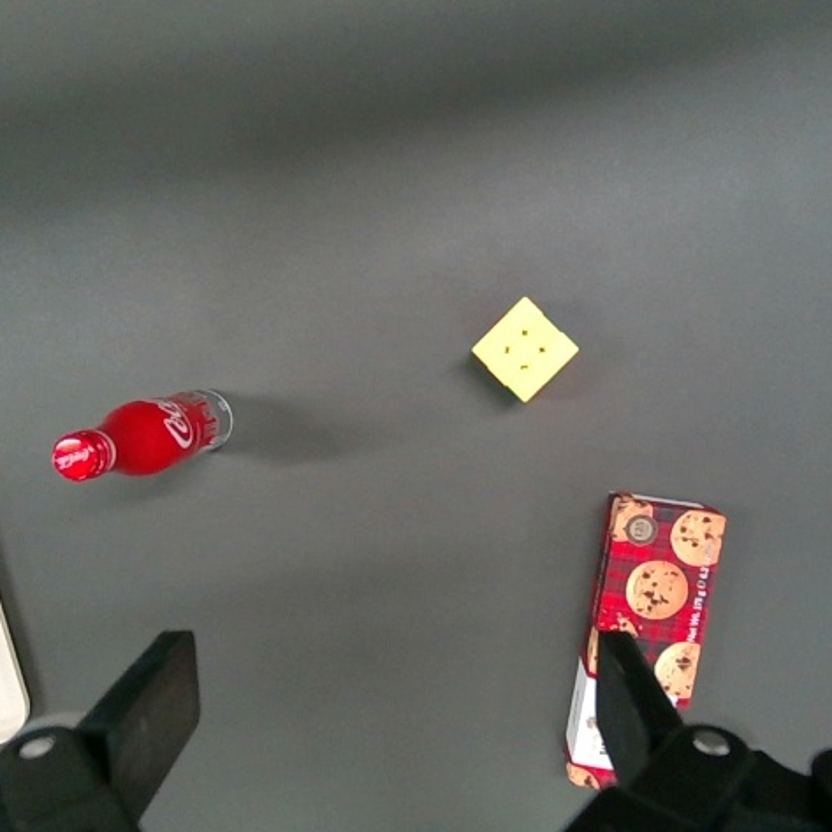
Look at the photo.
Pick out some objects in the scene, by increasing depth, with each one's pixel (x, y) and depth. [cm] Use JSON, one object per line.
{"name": "red bottle", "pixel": [150, 437], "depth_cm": 44.6}
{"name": "yellow sponge", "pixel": [525, 349], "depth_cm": 49.9}
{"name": "red cookie box", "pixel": [656, 570], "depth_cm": 52.6}

